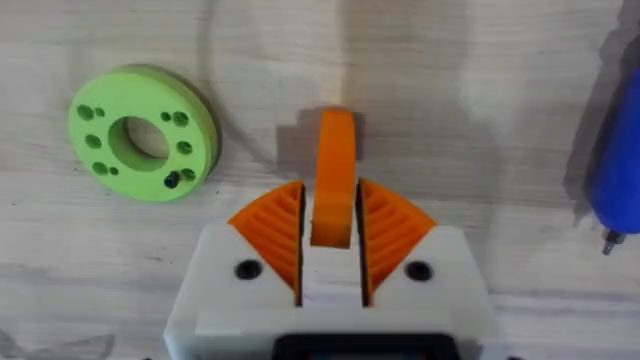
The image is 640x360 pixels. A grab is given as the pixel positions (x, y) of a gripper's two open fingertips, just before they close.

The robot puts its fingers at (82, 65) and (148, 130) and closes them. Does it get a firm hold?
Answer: Yes

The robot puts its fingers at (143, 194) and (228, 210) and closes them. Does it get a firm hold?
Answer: No

